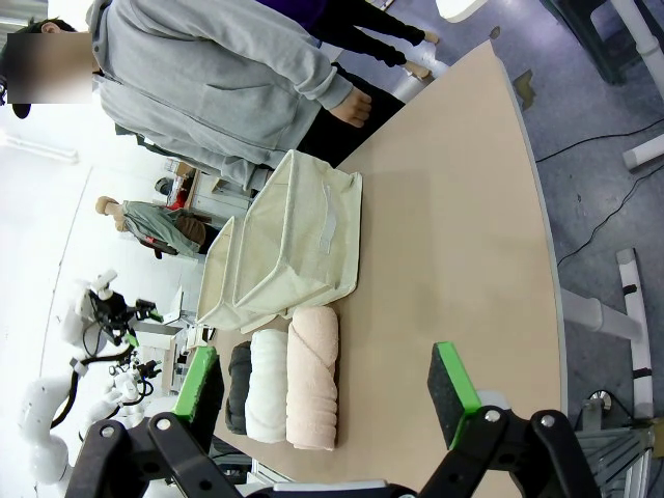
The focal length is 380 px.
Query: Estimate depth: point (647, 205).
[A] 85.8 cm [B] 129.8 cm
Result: [A]
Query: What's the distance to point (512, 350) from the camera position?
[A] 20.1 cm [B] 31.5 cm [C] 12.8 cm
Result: [B]
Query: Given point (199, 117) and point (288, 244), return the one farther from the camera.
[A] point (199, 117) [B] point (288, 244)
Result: [A]
